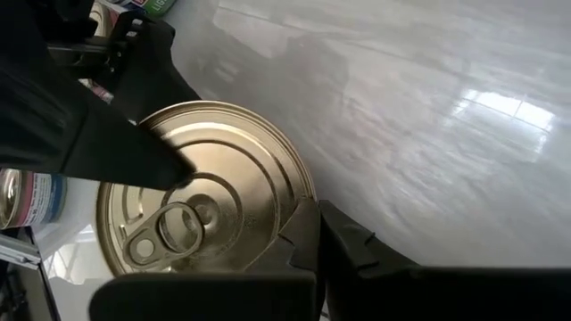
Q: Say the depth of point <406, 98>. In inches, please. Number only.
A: 5.1
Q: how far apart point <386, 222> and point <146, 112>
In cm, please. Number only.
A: 14.4
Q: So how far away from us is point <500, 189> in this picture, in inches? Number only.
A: 4.2
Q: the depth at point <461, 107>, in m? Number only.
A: 0.116
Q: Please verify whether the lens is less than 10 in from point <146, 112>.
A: yes
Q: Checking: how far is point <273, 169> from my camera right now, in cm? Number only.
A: 11.3
